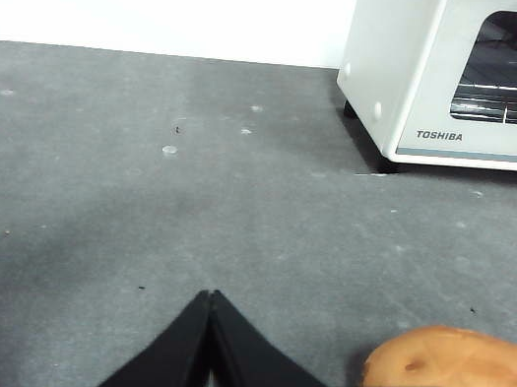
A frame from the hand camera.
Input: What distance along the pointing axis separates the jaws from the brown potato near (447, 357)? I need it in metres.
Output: ~0.059 m
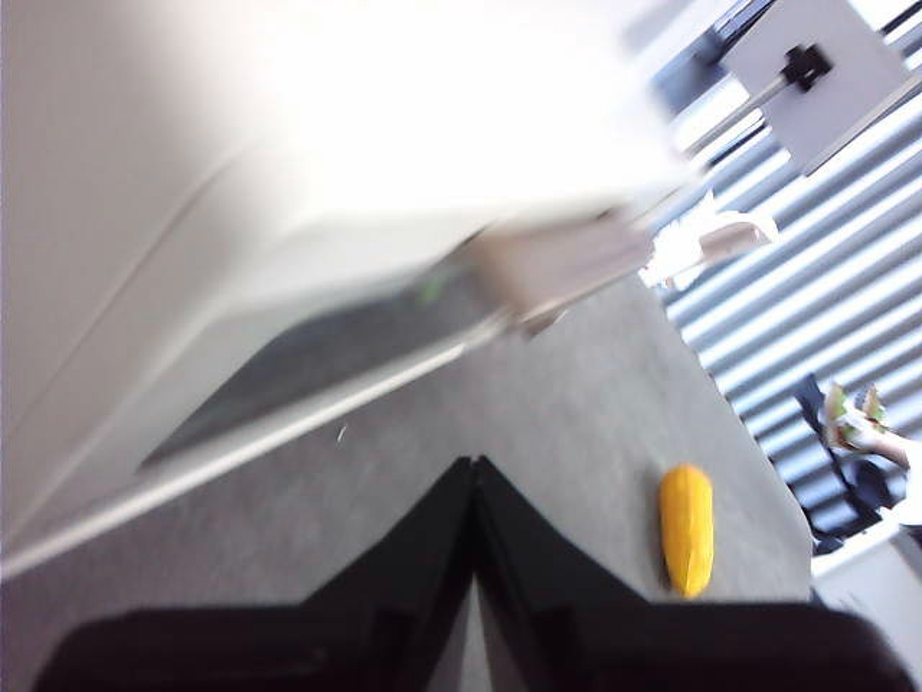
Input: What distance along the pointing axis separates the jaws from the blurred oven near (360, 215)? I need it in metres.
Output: ~0.009 m
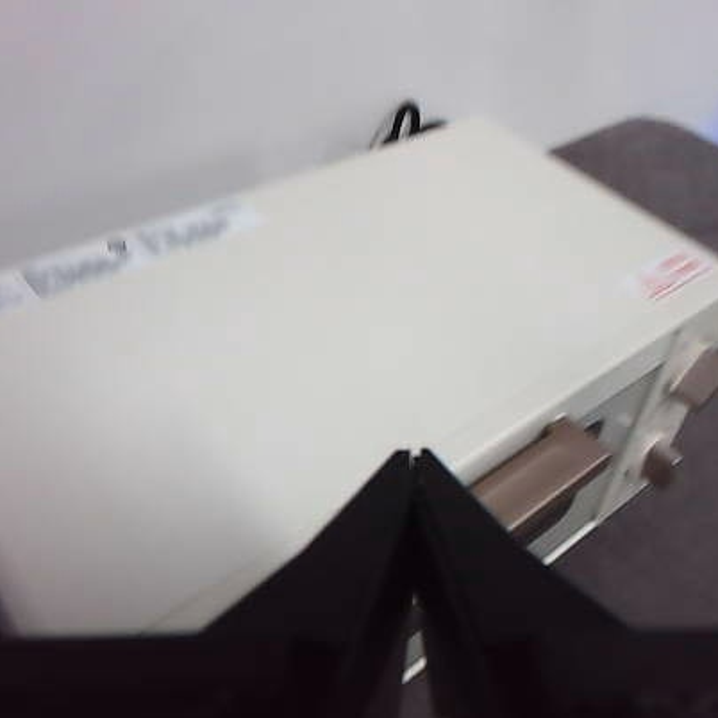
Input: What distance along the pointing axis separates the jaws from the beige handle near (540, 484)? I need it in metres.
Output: ~0.175 m
